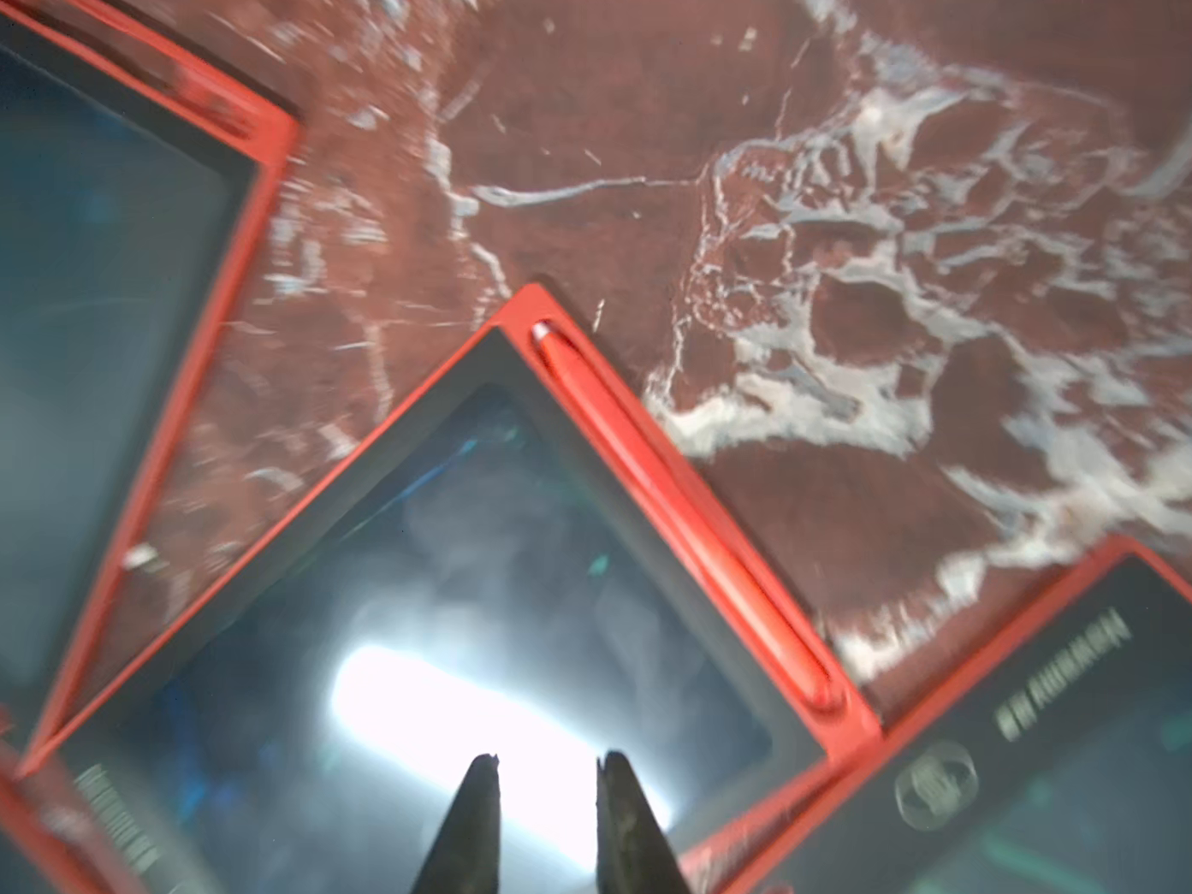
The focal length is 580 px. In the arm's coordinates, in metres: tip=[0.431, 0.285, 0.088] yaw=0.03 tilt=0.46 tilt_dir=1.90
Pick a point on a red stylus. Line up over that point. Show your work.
Red stylus: at (679, 518)
Going straight down, the gripper lands at: (583, 644)
Offset right in the picture ≈ 0.026 m
Offset up in the picture ≈ 0.034 m
Picture right, in the arm's axes = (cos(yaw), sin(yaw)) = (cos(0.03), sin(0.03)) = (1.000, 0.030)
Picture up, in the arm's axes = (-sin(yaw), cos(yaw)) = (-0.030, 1.000)
Move = offset right * picture right + offset up * picture up = 0.026 * (1.000, 0.030) + 0.034 * (-0.030, 1.000) = (0.025, 0.035) m
New position = tip + move = (0.431, 0.285) + (0.025, 0.035) = (0.456, 0.320) m
Length of the move = sqrt(0.025^2 + 0.035^2) = 0.043 m
Lined up before the move (within 0.02 m)? 0.043 >= 0.02, so no
